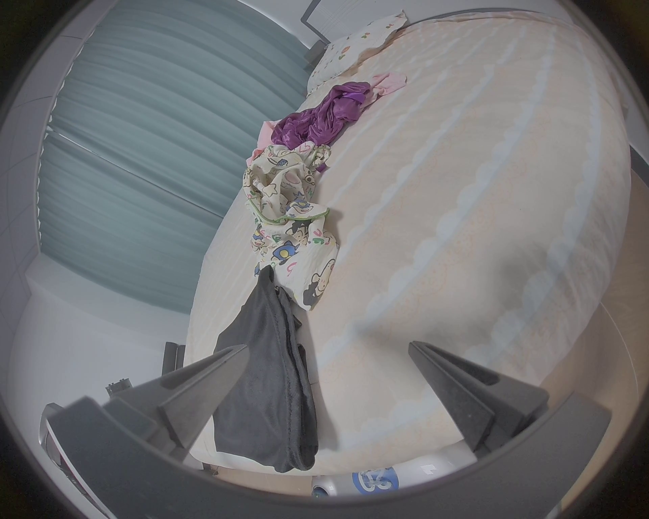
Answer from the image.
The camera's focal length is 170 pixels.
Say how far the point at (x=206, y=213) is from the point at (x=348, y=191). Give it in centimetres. 173.1
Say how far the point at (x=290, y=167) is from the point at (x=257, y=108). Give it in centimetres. 147.2
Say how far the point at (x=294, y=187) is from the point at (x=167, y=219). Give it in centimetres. 184.5
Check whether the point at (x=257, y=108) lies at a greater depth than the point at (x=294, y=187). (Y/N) Y
